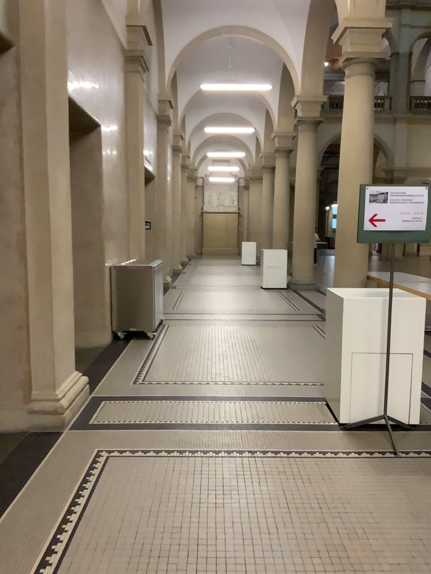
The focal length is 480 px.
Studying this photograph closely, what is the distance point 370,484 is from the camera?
280cm

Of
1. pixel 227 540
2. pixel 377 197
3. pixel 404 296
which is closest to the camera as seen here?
pixel 227 540

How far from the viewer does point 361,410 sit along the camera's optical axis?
364 cm

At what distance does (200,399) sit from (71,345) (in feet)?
3.90

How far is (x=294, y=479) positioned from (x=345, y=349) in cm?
111

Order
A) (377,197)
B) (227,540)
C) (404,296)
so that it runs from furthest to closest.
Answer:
(404,296)
(377,197)
(227,540)

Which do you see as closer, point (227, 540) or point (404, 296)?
point (227, 540)

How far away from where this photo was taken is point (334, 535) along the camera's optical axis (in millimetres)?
2344

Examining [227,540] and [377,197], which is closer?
[227,540]

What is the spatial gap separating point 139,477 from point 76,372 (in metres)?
1.60

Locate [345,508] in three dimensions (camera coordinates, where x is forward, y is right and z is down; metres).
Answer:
(2.56, 0.69, 1.20)

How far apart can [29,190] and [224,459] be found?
2.30 m

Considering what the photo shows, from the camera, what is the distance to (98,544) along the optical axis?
7.44ft

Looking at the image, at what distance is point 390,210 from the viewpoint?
3.30 metres

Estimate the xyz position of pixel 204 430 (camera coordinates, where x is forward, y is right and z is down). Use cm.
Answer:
(354, -9, 108)

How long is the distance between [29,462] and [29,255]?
4.61 feet

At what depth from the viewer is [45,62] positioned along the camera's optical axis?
338cm

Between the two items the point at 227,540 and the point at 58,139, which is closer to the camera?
the point at 227,540

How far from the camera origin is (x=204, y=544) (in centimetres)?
227

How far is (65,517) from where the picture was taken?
247 cm

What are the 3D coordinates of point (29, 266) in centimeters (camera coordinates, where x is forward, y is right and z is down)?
(344, -135, -13)

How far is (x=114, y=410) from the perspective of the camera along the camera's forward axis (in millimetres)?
3906

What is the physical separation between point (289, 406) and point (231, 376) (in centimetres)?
89
